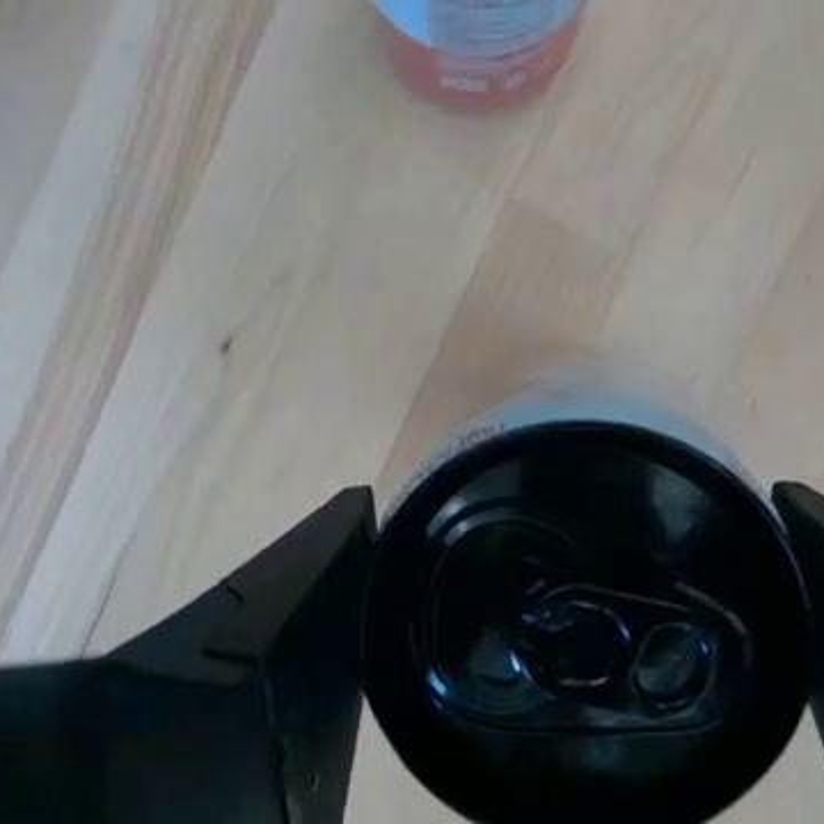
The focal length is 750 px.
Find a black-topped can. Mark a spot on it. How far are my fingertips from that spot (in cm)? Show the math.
Where the fingertips would meet: at (573, 539), depth ≈ 10.9 cm
Black-topped can: at (587, 605), depth ≈ 9.0 cm
Forward = object depth - fingertip depth = 9.0 - 10.9 = -1.9 cm
Right of the fingertips ≈ 0.0 cm
Down from the fingertips ≈ 0.5 cm
Total distance = √(forward² + right² + down²) = √((-1.9)² + 0.0² + 0.5²) = 2.0 cm
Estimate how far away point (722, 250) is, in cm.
25.5
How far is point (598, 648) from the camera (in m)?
0.091
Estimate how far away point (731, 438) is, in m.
0.262
